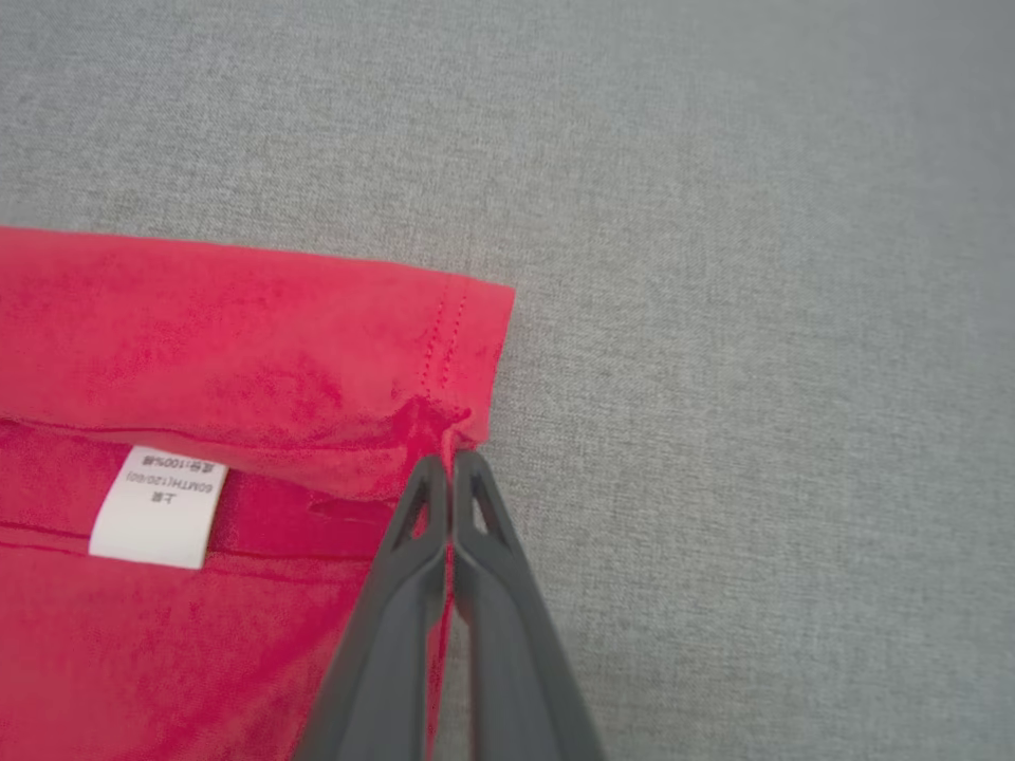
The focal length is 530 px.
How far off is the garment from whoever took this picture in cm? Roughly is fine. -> 12
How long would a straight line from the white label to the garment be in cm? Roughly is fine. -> 4
